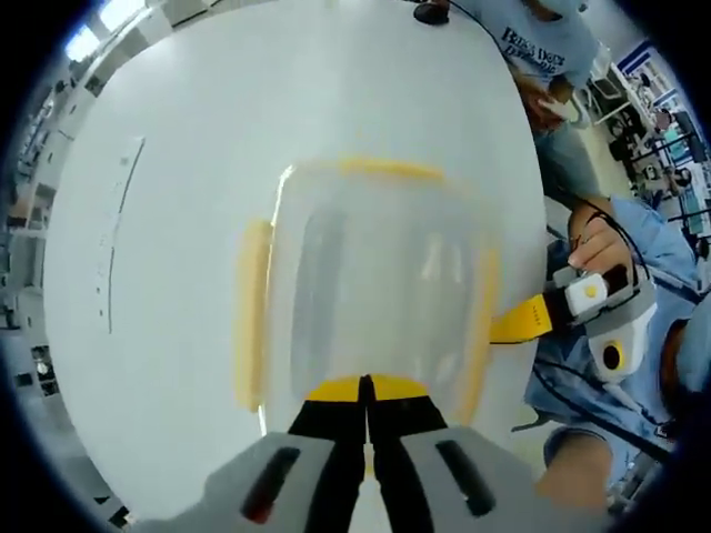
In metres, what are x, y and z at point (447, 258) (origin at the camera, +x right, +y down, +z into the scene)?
(0.077, -0.006, 0.202)

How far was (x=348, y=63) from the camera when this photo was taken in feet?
0.70

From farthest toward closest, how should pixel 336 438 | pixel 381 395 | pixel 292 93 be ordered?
pixel 292 93 > pixel 381 395 > pixel 336 438

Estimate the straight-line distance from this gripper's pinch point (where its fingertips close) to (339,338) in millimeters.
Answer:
71

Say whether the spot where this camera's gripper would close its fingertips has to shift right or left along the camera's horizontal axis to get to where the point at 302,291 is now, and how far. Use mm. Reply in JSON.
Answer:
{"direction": "left", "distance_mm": 47}

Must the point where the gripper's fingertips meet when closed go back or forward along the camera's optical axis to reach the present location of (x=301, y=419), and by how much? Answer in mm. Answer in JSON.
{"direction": "back", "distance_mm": 61}

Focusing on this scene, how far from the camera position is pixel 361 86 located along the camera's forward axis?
210 mm

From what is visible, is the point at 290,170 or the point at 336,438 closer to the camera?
the point at 336,438

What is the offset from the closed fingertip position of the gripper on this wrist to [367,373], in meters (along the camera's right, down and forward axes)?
(0.007, 0.045, 0.067)

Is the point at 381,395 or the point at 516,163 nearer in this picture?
the point at 381,395

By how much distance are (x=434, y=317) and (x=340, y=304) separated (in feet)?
0.28

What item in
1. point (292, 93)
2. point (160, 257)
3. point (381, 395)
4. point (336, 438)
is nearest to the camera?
point (336, 438)

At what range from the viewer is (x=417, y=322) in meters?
0.20

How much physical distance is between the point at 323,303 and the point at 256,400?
122 millimetres

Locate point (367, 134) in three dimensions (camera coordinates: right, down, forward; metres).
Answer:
(0.005, -0.128, 0.206)

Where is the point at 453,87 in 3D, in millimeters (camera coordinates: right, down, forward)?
(117, -228, 218)

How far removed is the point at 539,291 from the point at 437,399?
162 millimetres

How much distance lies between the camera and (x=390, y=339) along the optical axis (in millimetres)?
194

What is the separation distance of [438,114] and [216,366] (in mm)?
354

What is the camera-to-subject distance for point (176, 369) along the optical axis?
177 mm

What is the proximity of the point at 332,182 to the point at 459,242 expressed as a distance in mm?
128

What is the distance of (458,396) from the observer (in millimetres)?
195

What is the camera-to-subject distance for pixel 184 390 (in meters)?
0.18

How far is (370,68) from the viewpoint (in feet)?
0.70

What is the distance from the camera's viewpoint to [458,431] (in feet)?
0.17

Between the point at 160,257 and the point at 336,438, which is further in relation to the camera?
the point at 160,257

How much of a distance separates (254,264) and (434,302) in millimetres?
162
